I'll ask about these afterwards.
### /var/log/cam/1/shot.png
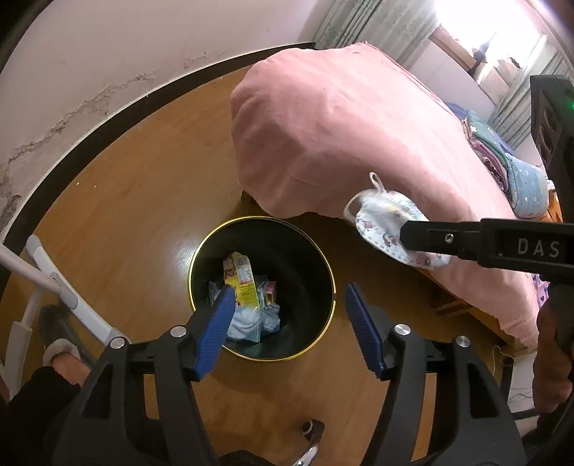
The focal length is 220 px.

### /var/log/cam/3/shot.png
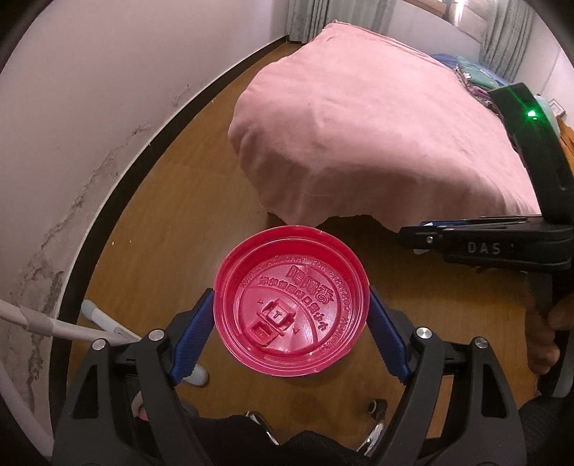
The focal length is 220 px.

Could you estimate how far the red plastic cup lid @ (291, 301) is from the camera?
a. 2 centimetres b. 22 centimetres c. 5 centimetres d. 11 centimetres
d. 11 centimetres
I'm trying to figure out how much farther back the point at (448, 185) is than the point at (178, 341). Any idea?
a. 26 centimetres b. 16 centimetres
a. 26 centimetres
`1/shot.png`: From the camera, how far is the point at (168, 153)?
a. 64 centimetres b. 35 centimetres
a. 64 centimetres
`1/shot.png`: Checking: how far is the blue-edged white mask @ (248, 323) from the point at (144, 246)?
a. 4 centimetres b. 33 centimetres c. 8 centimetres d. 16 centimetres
b. 33 centimetres
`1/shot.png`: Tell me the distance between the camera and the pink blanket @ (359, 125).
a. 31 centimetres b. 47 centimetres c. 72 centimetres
a. 31 centimetres
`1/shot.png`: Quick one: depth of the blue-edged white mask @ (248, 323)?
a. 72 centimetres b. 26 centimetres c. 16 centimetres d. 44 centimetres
d. 44 centimetres
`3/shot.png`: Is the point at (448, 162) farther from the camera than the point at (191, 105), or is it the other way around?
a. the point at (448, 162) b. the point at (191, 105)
b. the point at (191, 105)
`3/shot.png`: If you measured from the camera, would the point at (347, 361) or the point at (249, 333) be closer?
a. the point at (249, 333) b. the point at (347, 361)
a. the point at (249, 333)
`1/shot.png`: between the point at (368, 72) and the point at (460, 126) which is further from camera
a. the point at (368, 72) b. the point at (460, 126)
b. the point at (460, 126)
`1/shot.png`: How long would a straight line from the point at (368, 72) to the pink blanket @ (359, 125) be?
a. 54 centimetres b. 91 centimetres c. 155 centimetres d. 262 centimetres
a. 54 centimetres
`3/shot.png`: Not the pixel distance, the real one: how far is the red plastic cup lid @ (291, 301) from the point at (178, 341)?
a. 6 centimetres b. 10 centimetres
a. 6 centimetres
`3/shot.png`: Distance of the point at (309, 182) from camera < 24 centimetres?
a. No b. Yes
a. No
